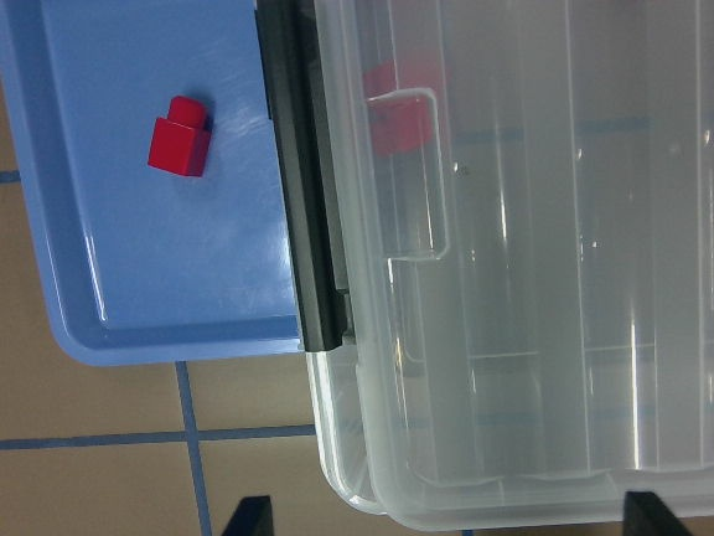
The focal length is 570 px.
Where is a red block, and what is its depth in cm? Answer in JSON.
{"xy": [180, 139], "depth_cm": 43.1}
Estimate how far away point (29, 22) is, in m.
0.438
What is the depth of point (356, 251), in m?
0.294
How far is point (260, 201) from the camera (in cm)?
46.8
